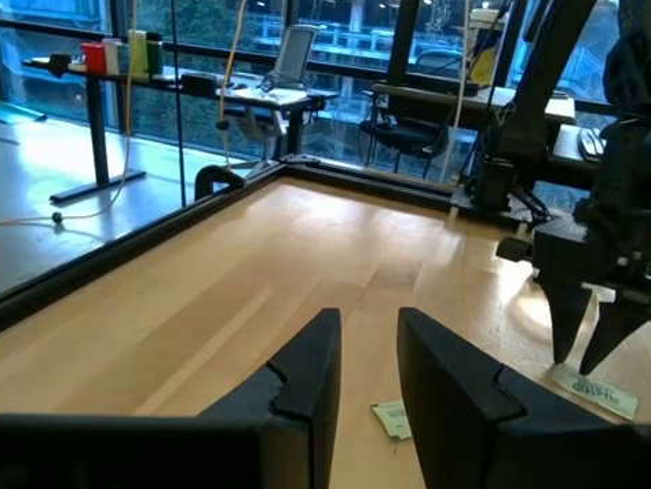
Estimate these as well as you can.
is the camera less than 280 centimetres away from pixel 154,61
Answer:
Yes
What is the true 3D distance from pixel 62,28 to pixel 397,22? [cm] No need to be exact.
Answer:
Roughly 330 centimetres.
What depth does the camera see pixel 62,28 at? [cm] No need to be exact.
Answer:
Close to 332 centimetres.
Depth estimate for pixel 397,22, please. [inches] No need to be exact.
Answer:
Somewhere near 43 inches.
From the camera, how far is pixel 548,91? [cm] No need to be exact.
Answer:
It's roughly 61 centimetres from the lens.
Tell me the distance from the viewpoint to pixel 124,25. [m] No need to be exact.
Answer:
It's roughly 3.14 metres from the lens.
